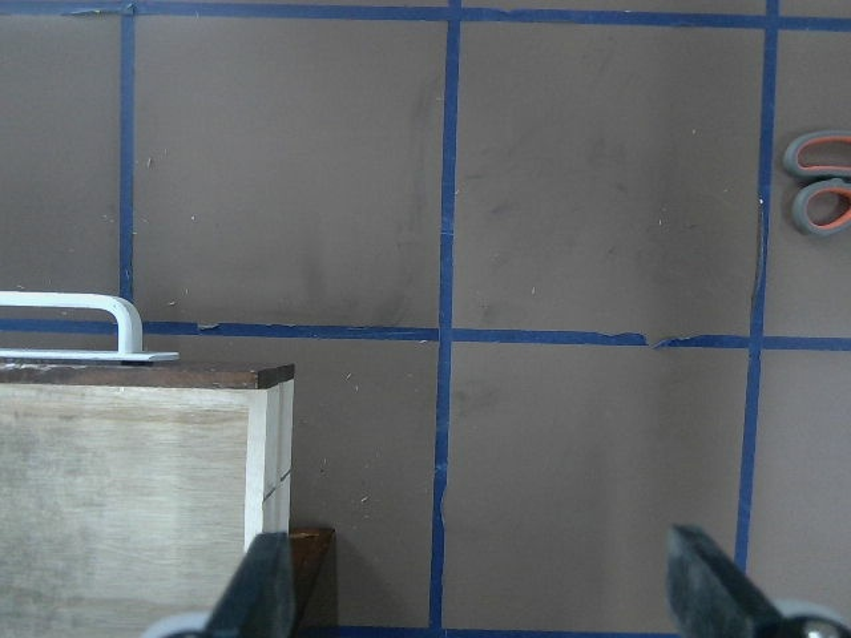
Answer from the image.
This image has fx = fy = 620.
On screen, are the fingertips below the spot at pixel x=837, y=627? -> No.
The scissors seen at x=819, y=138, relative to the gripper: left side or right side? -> Right.
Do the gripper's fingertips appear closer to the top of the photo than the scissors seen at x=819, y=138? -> No.
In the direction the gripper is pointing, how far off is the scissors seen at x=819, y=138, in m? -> Roughly 0.315 meters.
